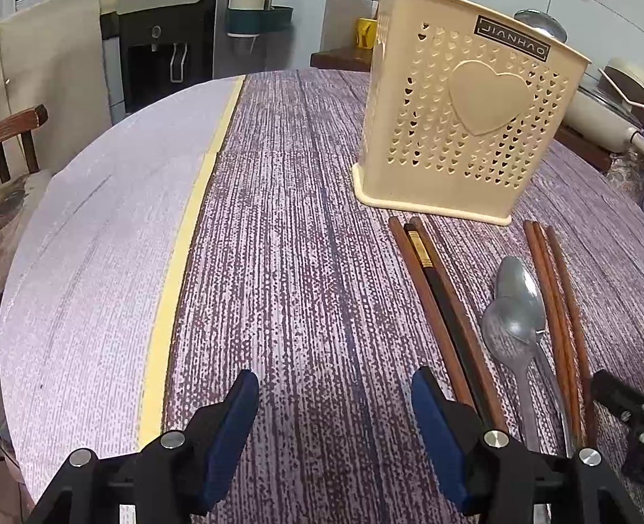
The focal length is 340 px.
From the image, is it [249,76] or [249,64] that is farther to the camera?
[249,64]

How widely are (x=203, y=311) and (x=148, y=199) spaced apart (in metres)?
0.117

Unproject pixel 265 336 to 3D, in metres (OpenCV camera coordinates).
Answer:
(-0.026, 0.034, 0.152)

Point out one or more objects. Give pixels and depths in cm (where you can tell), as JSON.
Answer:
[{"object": "purple woven cloth", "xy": [291, 261], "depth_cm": 18.9}, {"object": "cream perforated utensil holder", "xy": [466, 106], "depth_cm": 17.8}, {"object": "spoon bowl", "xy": [540, 24]}]

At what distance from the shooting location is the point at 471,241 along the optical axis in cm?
22.3

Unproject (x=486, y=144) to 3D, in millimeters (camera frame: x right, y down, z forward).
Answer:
(109, -81, 197)

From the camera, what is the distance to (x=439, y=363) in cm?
15.0

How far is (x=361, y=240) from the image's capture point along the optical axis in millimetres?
208

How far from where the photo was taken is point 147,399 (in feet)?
0.398

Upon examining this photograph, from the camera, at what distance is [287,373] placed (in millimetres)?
140

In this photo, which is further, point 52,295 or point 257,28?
point 257,28

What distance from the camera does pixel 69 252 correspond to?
0.176 m

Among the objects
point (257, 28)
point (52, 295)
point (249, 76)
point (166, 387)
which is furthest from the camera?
point (257, 28)

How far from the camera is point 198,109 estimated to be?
1.160 feet

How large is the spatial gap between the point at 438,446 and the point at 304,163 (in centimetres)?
24.1

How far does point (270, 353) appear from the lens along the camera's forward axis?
14.6 cm

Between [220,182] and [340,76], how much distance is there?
39.8cm

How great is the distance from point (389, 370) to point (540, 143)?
0.619 ft
